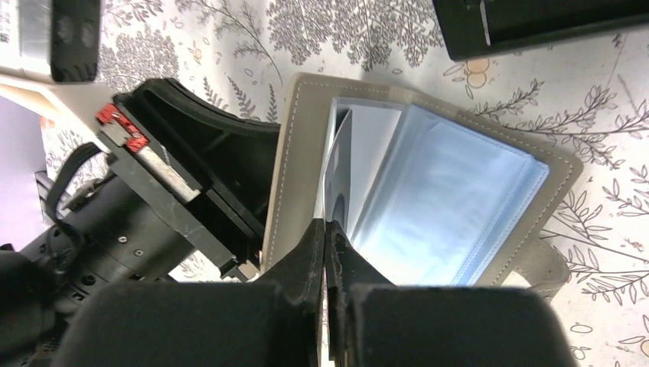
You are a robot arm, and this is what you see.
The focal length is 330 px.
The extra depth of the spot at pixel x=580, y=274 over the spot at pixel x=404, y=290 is 119 millimeters.
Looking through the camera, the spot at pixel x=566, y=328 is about 161 millimeters away.
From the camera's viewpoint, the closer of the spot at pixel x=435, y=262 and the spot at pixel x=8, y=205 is the spot at pixel x=435, y=262.
